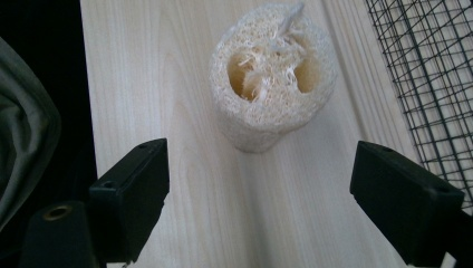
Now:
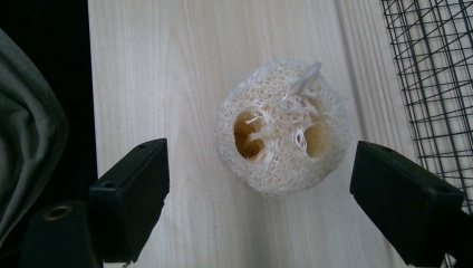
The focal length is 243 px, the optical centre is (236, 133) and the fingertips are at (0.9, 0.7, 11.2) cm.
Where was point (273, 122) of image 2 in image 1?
[264, 60]
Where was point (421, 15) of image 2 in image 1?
[403, 10]
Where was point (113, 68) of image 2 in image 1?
[106, 49]
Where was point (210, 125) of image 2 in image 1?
[204, 96]
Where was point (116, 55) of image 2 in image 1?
[109, 37]
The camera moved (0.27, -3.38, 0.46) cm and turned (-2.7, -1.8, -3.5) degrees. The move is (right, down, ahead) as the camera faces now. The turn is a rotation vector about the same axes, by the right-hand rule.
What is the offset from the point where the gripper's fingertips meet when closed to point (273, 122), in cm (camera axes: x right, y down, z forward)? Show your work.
In image 1: (264, 60)
Lens distortion: small
With the camera's turn undone = (264, 60) rotated by (2.7, 1.8, 3.5) degrees = (277, 49)
Disparity in y = 49 - 122 = -73 px
Pixels from centre = 49 - 133 = -84 px
Depth = (focal length * move down - pixels from centre * move ahead) / disparity = (243 * (-3.38) - (-84) * 0.46) / (-73) = (-821.34 - (-38.64)) / (-73) = -782.7 / (-73) = 10.7 cm
Right of the camera = (x - centre x) * depth / focal length = (273 - 236) * 10.7 / 243 = 1.6 cm
Down from the camera = (y - centre y) * depth / focal length = (122 - 133) * 10.7 / 243 = -0.5 cm
Offset = (right, down, depth) - fingertips = (1.6, -0.5, 10.7) - (0.9, 0.7, 11.2) = (0.7, -1.2, -0.5) cm
Between the fingers? maybe
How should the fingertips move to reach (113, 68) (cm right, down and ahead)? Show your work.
In image 1: (106, 49)
Lens distortion: small
With the camera's turn undone = (106, 49) rotated by (2.7, 1.8, 3.5) degrees = (119, 30)
Disparity in y = 30 - 68 = -38 px
Pixels from centre = 30 - 133 = -103 px
Depth = (focal length * move down - pixels from centre * move ahead) / disparity = (243 * (-3.38) - (-103) * 0.46) / (-38) = (-821.34 - (-47.38)) / (-38) = -773.96 / (-38) = 20.4 cm
Right of the camera = (x - centre x) * depth / focal length = (113 - 236) * 20.4 / 243 = -10.3 cm
Down from the camera = (y - centre y) * depth / focal length = (68 - 133) * 20.4 / 243 = -5.5 cm
Offset = (right, down, depth) - fingertips = (-10.3, -5.5, 20.4) - (0.9, 0.7, 11.2) = (-11.2, -6.2, 9.2) cm
Between the fingers? no
